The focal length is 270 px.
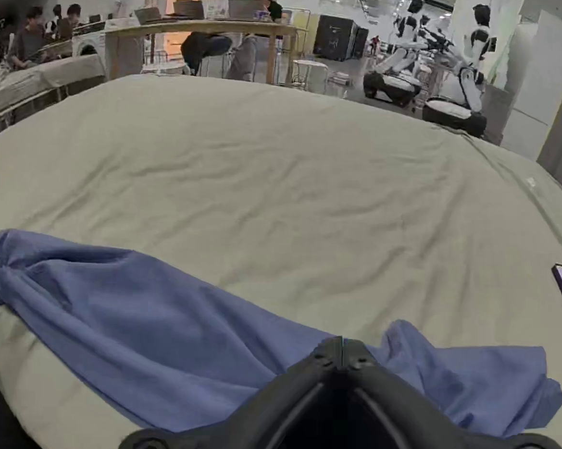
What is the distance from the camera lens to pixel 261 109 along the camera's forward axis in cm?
72.8

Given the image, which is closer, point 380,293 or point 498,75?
point 380,293

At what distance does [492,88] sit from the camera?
2375 mm

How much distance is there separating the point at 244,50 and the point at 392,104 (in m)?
2.007

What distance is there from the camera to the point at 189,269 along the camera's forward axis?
282 mm

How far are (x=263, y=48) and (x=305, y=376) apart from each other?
2.871m

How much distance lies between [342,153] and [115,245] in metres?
0.439

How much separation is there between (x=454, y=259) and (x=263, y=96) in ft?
2.556

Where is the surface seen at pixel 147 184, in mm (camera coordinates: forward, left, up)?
(399, 209, 59)

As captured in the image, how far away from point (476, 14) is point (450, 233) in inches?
118.17

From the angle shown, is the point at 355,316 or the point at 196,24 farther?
the point at 196,24

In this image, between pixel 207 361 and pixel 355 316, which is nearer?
pixel 207 361

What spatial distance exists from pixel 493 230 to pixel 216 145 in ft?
1.761

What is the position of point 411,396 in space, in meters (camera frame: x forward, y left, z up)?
(0.061, -0.034, -0.049)

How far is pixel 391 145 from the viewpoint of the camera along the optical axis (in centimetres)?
61.7

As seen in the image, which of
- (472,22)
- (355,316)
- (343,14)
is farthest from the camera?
(343,14)

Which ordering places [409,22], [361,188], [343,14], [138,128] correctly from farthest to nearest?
[343,14] > [409,22] > [138,128] > [361,188]

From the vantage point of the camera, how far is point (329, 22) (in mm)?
6257

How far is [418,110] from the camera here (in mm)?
3057

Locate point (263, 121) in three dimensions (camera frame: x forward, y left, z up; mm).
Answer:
(650, 52, 252)

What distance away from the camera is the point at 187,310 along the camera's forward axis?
19.1cm

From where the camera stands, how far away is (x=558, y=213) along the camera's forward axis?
1.432ft

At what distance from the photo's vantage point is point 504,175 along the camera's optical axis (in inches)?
22.31
